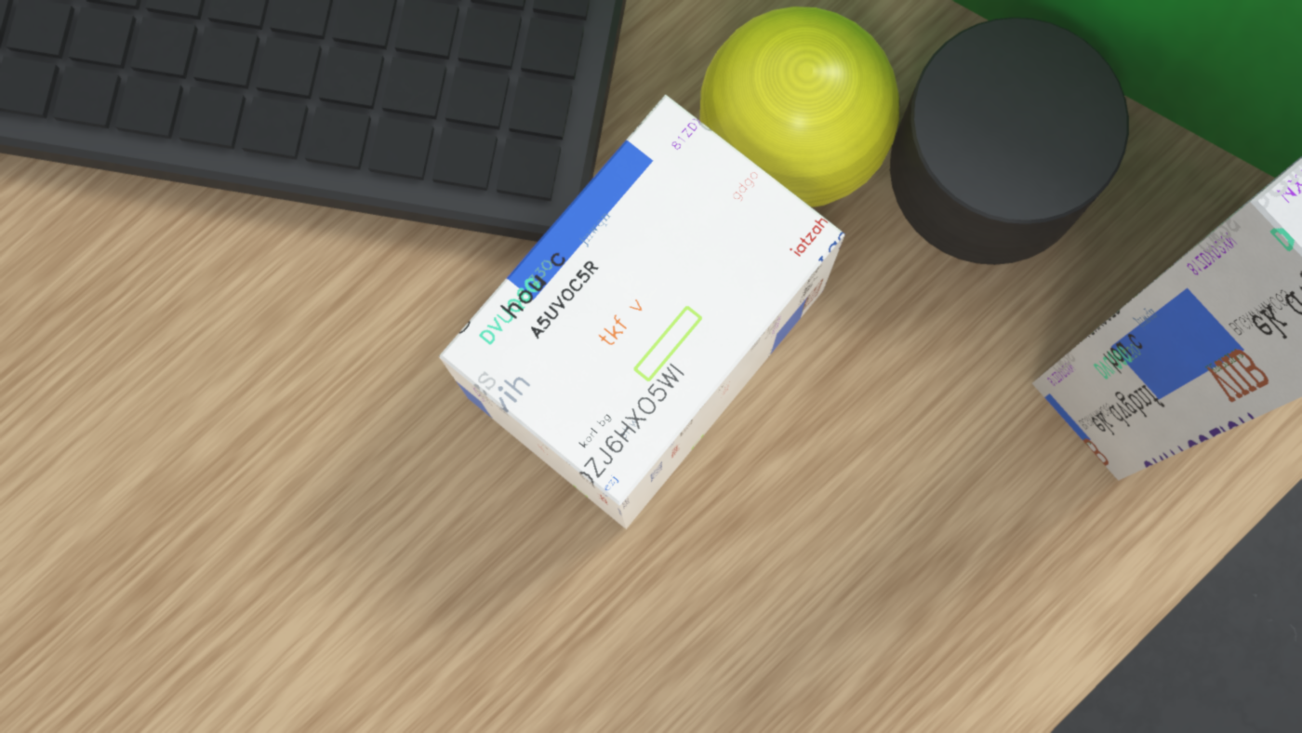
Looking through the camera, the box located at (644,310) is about 40.7 centimeters away.
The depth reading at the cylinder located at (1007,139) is 43.4 centimeters.
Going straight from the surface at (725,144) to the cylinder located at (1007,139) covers 8.0 centimeters.
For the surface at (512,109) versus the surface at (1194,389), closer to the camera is the surface at (1194,389).
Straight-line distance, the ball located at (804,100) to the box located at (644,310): 7.3 centimeters.
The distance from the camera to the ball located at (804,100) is 42.5 centimeters.
